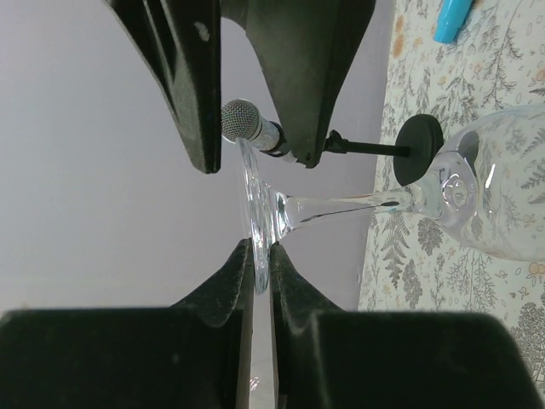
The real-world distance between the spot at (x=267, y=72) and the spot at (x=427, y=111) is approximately 42.5 centimetres.
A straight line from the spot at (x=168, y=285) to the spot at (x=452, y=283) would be 52.0 centimetres long.
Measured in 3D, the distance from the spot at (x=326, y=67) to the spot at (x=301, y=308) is 9.6 centimetres.
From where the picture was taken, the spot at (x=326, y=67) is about 13.0 centimetres away.
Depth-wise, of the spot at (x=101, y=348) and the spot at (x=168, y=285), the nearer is the spot at (x=101, y=348).
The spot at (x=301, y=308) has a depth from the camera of 7.5 centimetres.
